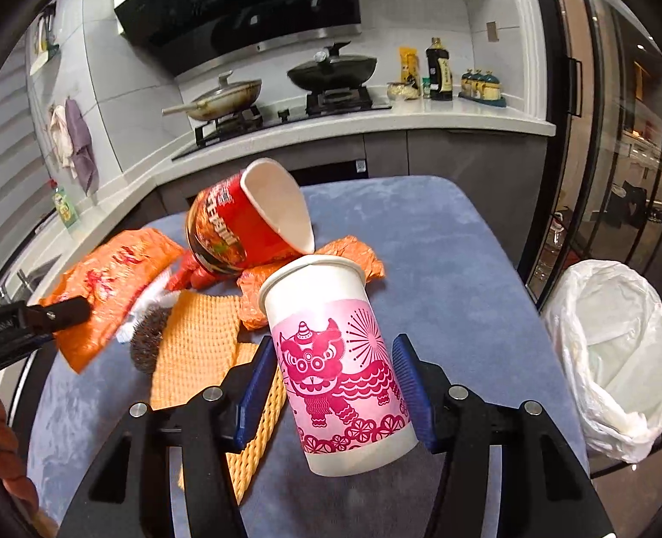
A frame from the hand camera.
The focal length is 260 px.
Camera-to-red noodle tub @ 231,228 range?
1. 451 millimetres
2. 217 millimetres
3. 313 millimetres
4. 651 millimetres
2

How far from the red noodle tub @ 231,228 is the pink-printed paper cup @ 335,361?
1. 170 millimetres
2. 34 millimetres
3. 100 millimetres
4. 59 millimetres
1

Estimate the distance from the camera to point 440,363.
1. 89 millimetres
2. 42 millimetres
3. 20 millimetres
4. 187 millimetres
4

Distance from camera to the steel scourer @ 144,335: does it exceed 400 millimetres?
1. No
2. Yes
1

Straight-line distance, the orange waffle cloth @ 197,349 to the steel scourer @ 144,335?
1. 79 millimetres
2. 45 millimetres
1

